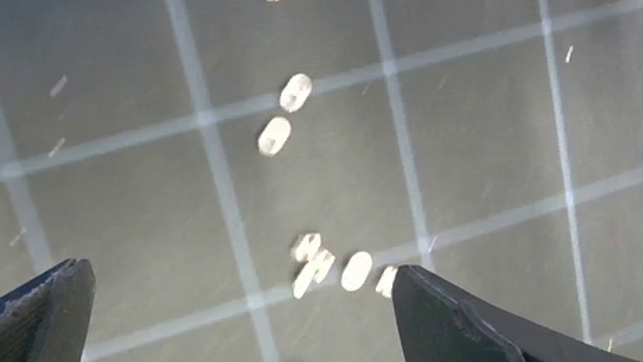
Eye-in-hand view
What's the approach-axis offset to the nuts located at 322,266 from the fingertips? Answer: 9.9 cm
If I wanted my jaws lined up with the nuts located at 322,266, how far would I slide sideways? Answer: 4.4 cm to the right
